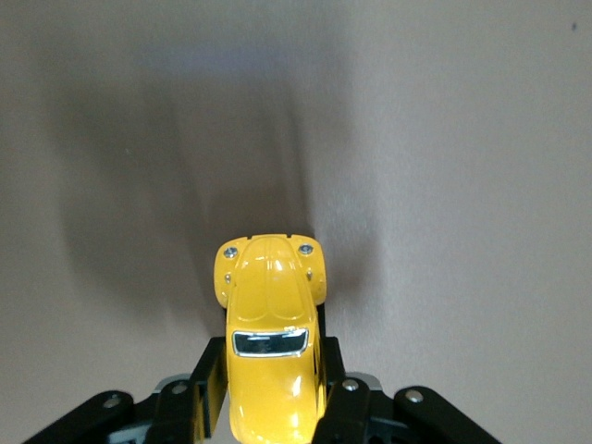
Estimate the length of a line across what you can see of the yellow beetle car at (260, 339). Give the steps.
Physical size ≈ 3.3 cm
Edge pixels: (226, 341), (319, 337)
Size in pixels = √((319 - 226)² + (341 - 337)²) = 93 px
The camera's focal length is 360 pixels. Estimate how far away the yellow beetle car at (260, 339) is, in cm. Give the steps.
Depth = focal length · physical size / size in pixels = 360 · 3.3 / 93 = 12.8 cm
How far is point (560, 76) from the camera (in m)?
0.147
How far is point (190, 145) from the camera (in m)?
0.147
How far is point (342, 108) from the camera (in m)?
0.146
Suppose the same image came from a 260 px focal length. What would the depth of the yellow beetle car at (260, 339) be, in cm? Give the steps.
Depth = focal length · physical size / size in pixels = 260 · 3.3 / 93 = 9.2 cm
